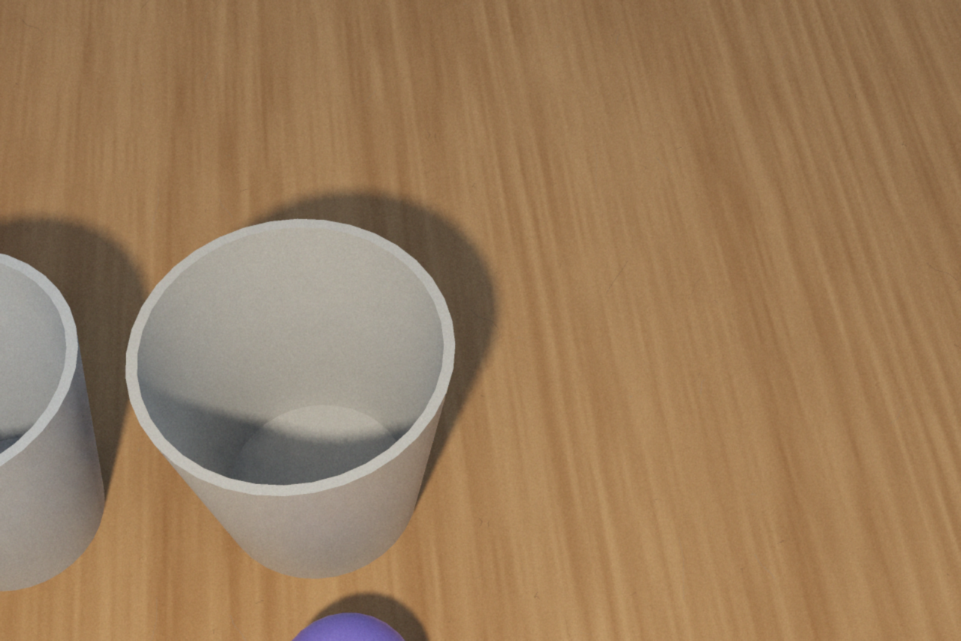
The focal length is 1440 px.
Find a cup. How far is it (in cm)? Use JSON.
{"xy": [296, 388], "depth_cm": 45.7}
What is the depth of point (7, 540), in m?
0.398
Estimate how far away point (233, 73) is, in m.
0.551
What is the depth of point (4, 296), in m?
0.407
